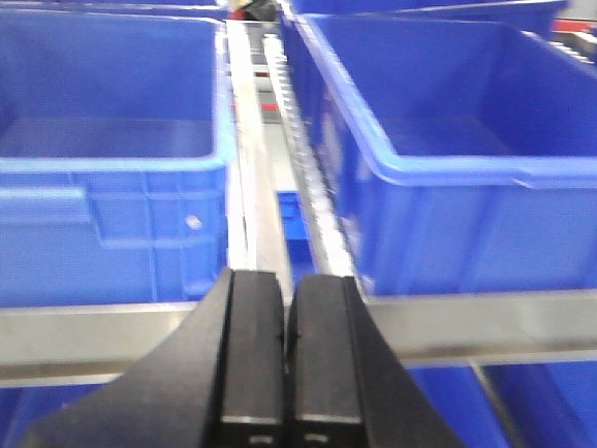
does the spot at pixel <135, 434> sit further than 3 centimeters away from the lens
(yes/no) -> yes
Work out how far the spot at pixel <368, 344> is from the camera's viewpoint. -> around 3.8 inches
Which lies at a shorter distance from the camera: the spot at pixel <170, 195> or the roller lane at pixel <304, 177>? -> the spot at pixel <170, 195>
